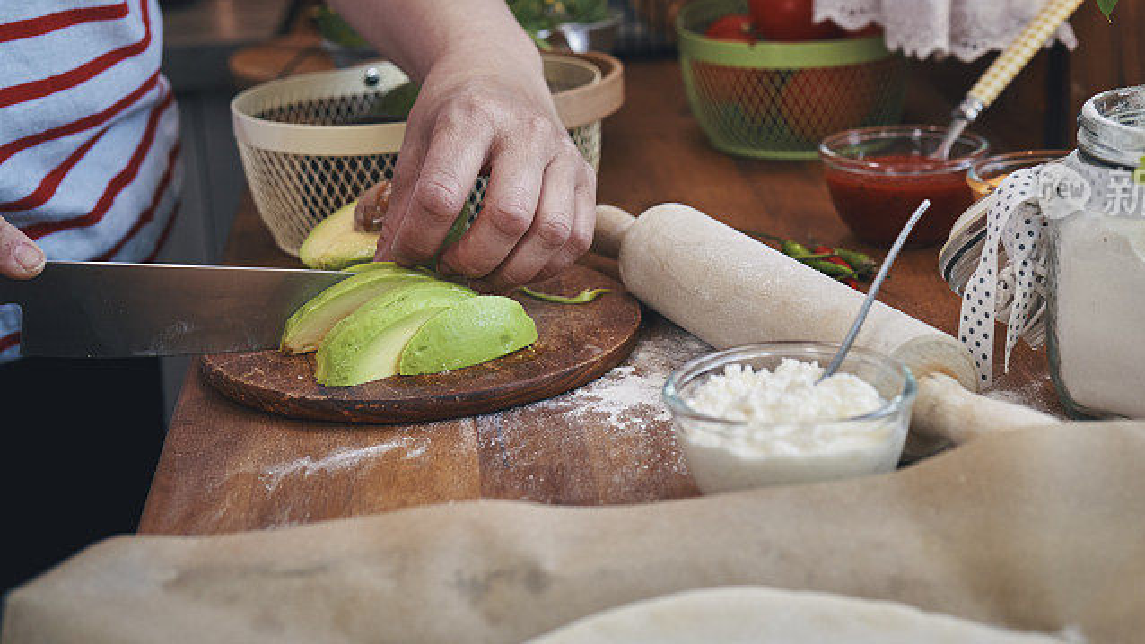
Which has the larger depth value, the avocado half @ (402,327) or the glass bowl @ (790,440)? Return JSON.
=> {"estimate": "avocado half"}
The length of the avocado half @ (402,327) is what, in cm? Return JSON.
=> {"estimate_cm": 11.5}
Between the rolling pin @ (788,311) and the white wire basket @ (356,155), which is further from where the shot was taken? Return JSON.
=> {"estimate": "white wire basket"}
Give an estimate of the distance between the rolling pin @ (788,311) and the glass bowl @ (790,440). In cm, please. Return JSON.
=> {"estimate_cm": 14.9}
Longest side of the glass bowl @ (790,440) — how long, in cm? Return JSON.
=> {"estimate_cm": 9.2}
